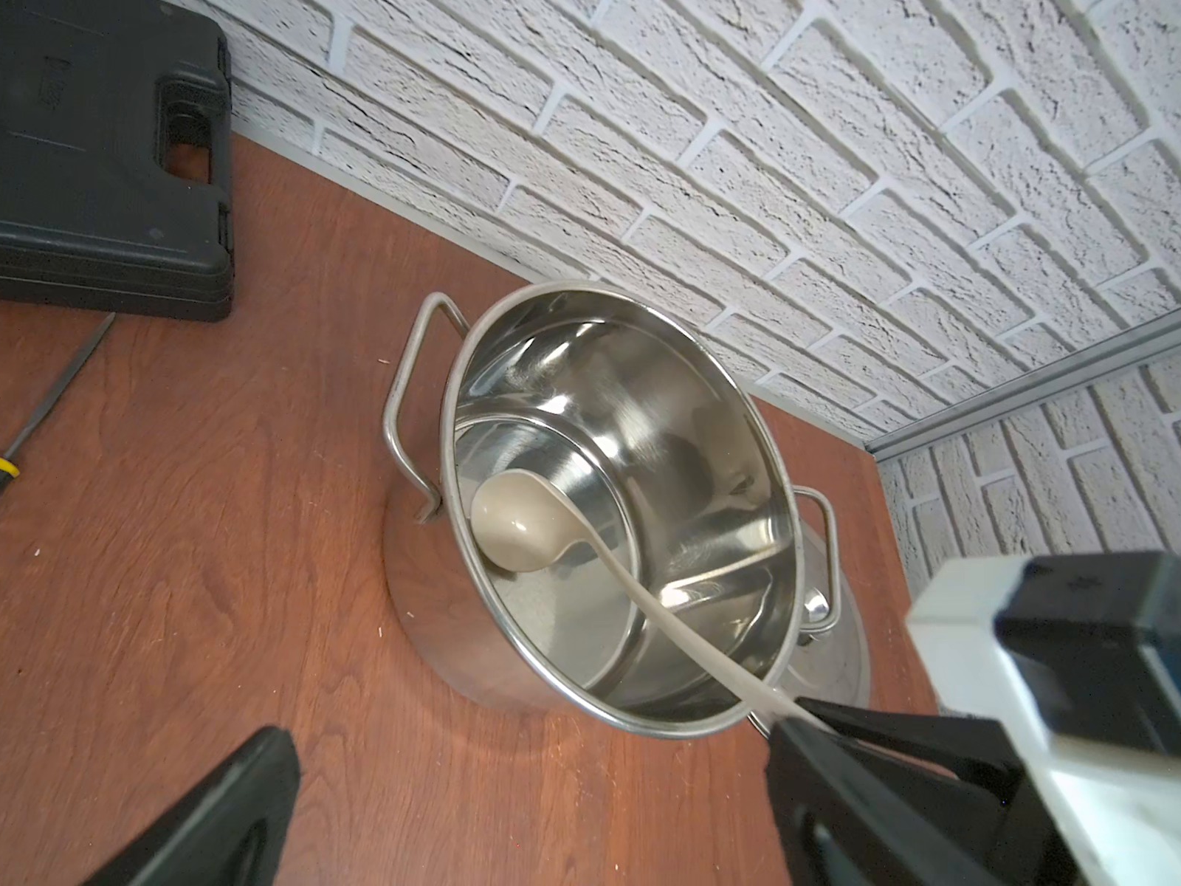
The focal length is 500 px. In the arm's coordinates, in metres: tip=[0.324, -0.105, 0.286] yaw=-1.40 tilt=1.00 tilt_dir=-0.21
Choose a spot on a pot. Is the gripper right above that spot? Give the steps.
Pot: at (605, 368)
Spot straight below the gripper: (317, 712)
Offset right in the image ≈ 0.162 m
Offset up in the image ≈ 0.233 m
Image right, in the arm's axes = (cos(yaw), sin(yaw)) = (cos(-1.40), sin(-1.40)) = (0.170, -0.985)
Image up, in the arm's axes = (-sin(yaw), cos(yaw)) = (0.985, 0.170)
Move = offset right * image right + offset up * image up = 0.162 * (0.170, -0.985) + 0.233 * (0.985, 0.170) = (0.257, -0.120) m
Target = tip + move = (0.324, -0.105) + (0.257, -0.120) = (0.581, -0.225) m
Distance to move = sqrt(0.257^2 + (-0.120)^2) = 0.284 m
Lined up (within 0.02 m)? 0.284 >= 0.02, so no
